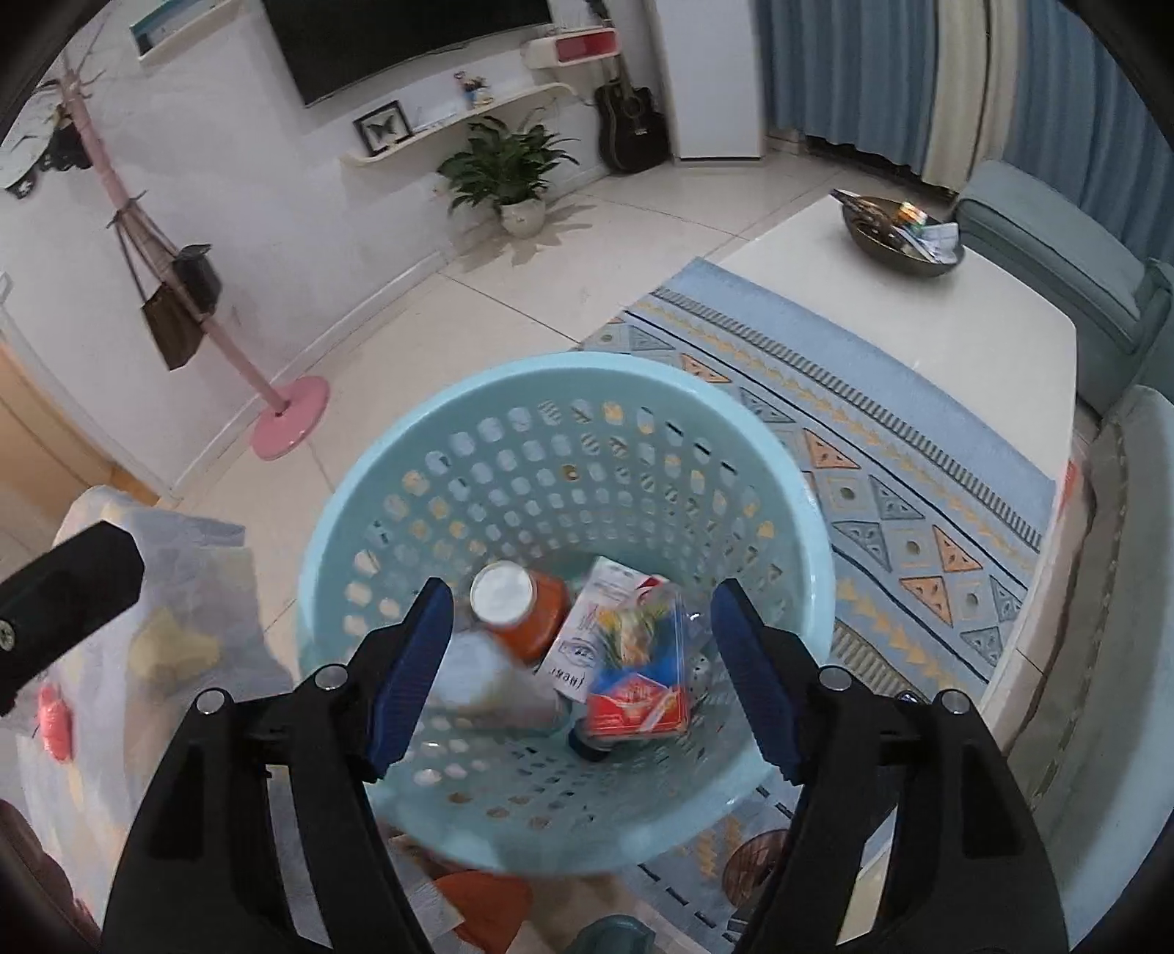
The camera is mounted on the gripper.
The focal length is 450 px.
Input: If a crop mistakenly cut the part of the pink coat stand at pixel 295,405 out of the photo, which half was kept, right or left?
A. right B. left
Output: A. right
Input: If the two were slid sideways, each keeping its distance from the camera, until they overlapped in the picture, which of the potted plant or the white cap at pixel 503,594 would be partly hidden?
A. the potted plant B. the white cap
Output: A. the potted plant
